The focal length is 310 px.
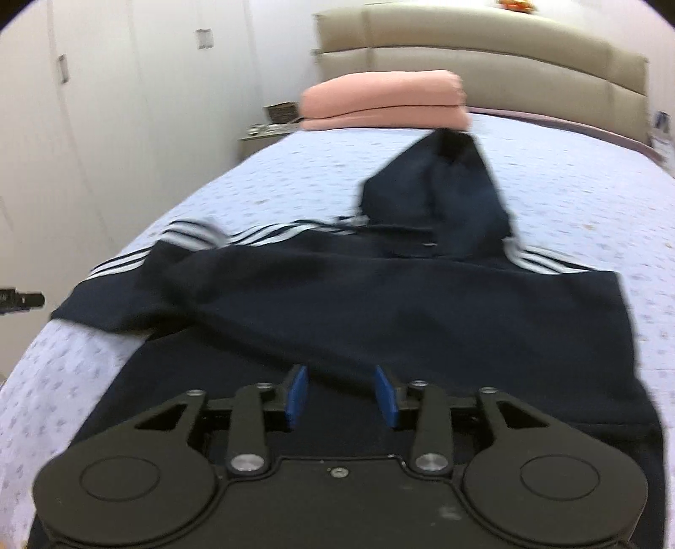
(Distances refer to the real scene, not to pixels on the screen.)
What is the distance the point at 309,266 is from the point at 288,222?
0.167m

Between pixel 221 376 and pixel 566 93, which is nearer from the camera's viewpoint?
pixel 221 376

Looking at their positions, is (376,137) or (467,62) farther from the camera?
(467,62)

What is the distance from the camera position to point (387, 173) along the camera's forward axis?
0.450 m

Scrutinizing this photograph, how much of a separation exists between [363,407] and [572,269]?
304mm

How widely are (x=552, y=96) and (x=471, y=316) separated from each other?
5.173ft

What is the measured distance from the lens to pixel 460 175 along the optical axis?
1.604 ft

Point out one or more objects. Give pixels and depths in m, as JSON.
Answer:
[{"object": "bed", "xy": [261, 181], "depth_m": 0.655}, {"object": "navy hoodie", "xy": [379, 304], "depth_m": 0.307}]

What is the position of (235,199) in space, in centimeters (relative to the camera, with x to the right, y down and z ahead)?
(-21.4, -19.1, 59.1)

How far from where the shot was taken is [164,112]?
1.122 metres

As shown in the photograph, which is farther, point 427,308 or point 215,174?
point 215,174

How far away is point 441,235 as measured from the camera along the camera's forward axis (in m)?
0.374

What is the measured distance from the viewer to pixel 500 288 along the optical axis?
0.300m

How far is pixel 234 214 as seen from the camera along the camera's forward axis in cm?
53.5

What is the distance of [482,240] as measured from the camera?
0.352 metres

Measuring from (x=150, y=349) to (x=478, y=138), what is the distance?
1.004 metres

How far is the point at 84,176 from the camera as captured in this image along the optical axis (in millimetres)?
843

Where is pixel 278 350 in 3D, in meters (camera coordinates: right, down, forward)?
(-0.056, 0.050, 0.275)
